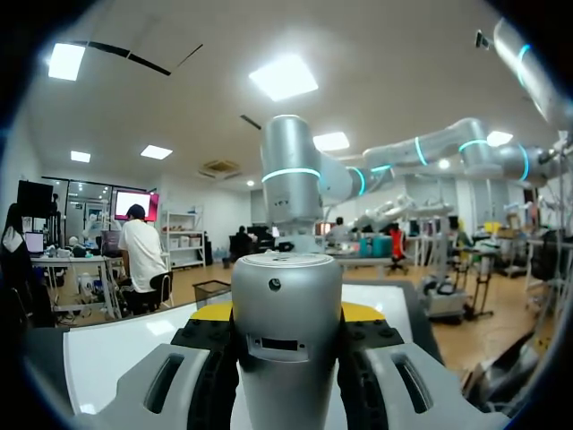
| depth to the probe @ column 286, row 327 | 6.7 centimeters |
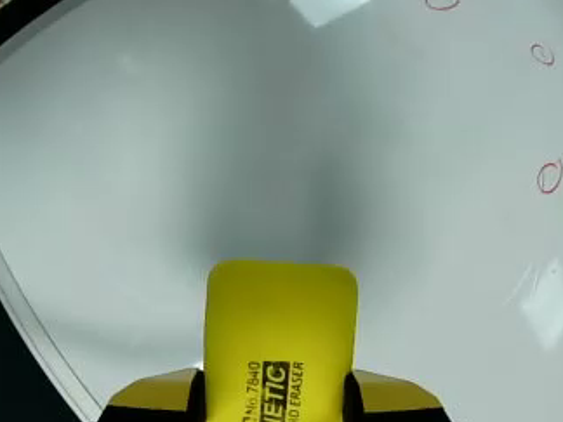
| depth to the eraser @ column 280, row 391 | 9.3 centimeters |
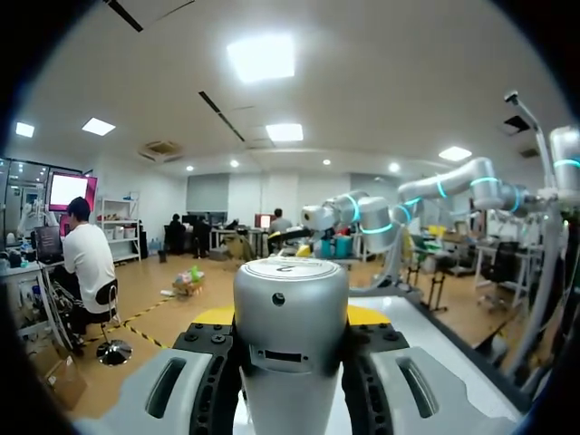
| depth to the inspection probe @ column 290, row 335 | 6.4 centimeters |
